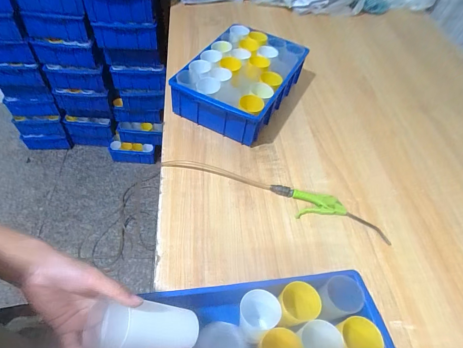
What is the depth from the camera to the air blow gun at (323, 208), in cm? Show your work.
Edge pixels: (270, 186), (390, 244)
Actual size across the line of sight ~ 31.8 cm
Apparent size = sqrt((390 - 270)**2 + (244 - 186)**2) = 133 px
Focal length ~ 270 px
Distance from the camera = focal length * actual size / apparent size = 270 * 31.8 / 133 = 64.6 cm
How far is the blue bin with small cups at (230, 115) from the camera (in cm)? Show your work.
Edge pixels: (170, 77), (269, 121)
Actual size across the line of sight ~ 32.8 cm
Apparent size = sqrt((269 - 170)**2 + (121 - 77)**2) = 108 px
Distance from the camera = focal length * actual size / apparent size = 270 * 32.8 / 108 = 82.0 cm
